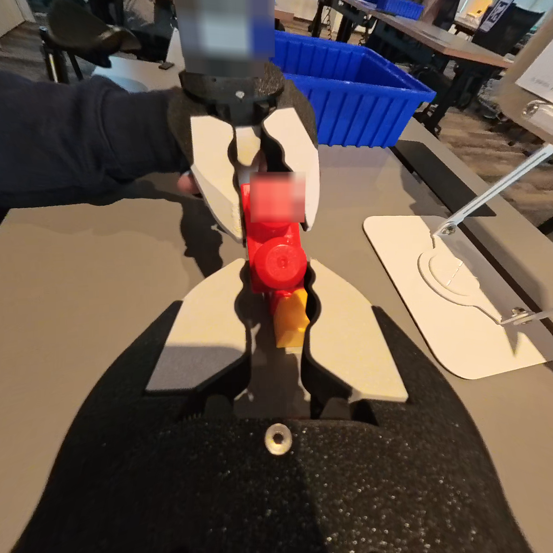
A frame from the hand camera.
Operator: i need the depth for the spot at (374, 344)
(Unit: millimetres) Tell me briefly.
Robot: Approximately 78 millimeters.
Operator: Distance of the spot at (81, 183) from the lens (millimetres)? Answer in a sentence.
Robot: The spot at (81, 183) sits about 245 millimeters away.
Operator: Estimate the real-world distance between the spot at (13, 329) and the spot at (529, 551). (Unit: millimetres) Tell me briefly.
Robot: Around 286 millimeters.
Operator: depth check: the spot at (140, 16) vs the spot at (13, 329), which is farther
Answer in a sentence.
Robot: It would be the spot at (140, 16).
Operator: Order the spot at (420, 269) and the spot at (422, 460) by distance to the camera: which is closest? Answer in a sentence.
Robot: The spot at (422, 460) sits closer.
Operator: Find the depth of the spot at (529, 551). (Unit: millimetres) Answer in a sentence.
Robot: It's roughly 41 millimeters from the lens.
